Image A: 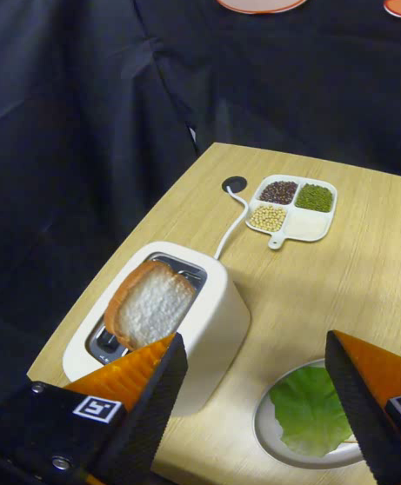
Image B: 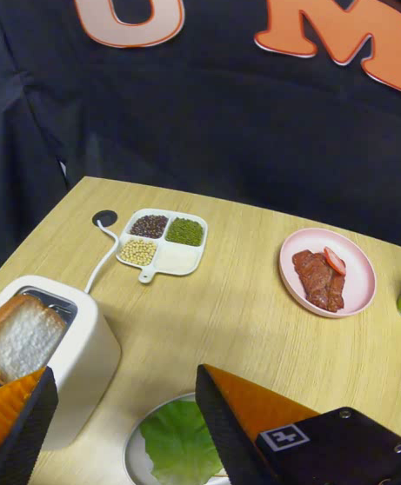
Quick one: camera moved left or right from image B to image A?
left
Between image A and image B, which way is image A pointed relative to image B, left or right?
left
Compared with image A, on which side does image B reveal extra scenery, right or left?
right
